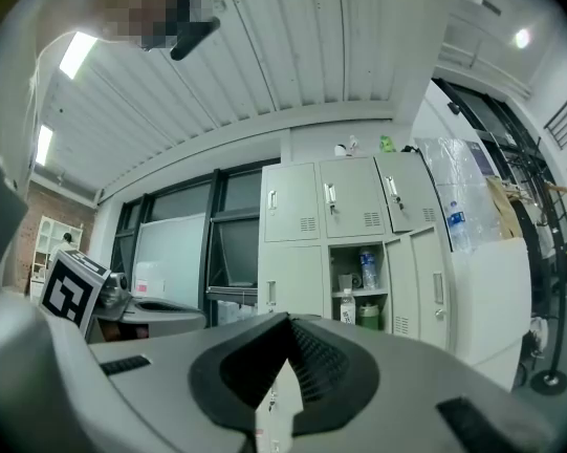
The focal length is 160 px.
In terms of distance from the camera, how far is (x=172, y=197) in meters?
2.31

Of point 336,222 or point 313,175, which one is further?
point 313,175

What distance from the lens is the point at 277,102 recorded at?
1.41 metres

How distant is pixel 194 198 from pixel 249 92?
5.103 feet

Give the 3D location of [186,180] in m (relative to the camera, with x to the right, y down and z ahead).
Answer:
(-1.492, -0.712, 2.181)

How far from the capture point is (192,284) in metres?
1.64

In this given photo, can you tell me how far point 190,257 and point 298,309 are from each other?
1668mm

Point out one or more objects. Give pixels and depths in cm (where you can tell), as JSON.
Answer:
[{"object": "clear bottle", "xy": [366, 268]}, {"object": "white bottle", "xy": [348, 309], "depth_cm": 56.4}, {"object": "green container", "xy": [371, 314], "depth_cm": 57.7}]

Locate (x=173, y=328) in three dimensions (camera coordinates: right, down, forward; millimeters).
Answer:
(-124, 112, 135)

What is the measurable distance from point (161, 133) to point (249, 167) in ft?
4.14

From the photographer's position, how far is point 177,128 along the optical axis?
5.197 feet

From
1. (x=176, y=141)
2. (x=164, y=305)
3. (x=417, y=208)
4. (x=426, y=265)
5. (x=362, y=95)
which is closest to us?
(x=164, y=305)

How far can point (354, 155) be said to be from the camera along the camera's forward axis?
0.76 meters

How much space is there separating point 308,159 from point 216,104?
1.38 metres

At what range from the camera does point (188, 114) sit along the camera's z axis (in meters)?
1.44

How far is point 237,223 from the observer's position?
70.68 inches

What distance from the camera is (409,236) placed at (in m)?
0.47

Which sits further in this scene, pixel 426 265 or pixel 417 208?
pixel 417 208
